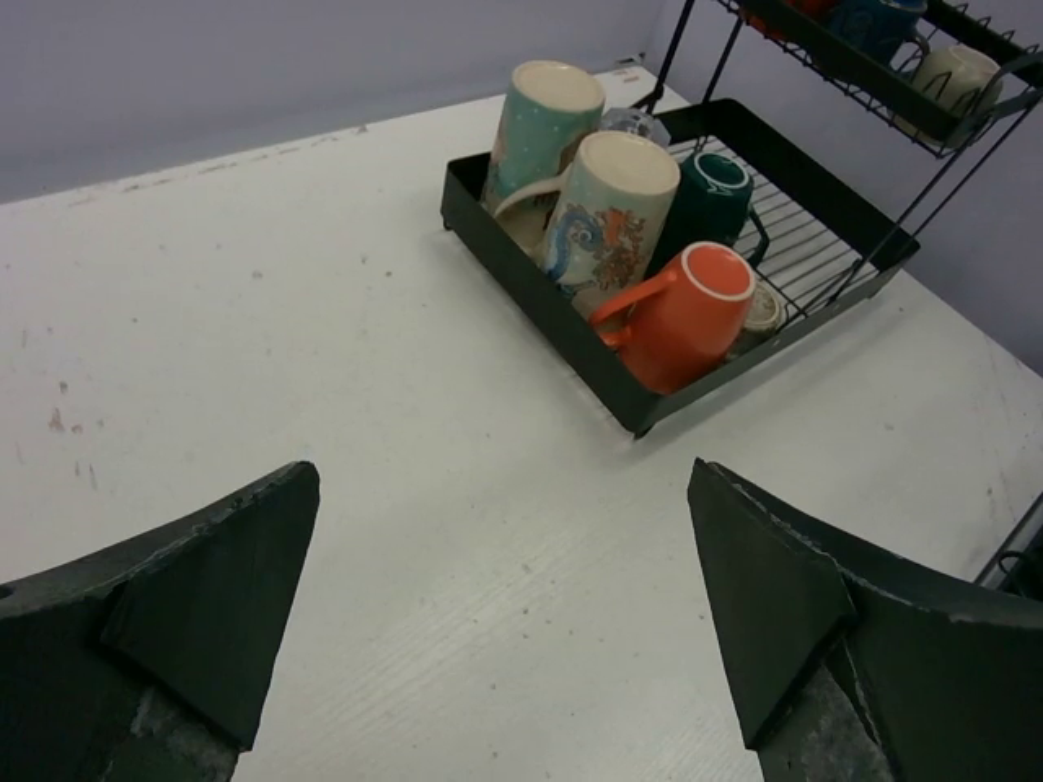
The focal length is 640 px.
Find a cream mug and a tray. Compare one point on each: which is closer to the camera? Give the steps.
Cream mug: pixel (621, 180), depth ~ 42.7 cm
Tray: pixel (835, 251), depth ~ 71.2 cm
Depths: 42.7 < 71.2
Closer: cream mug
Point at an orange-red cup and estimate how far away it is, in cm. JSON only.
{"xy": [690, 310], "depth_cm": 45.1}
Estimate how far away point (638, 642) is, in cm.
41.5
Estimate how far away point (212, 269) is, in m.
0.522
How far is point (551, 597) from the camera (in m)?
0.421
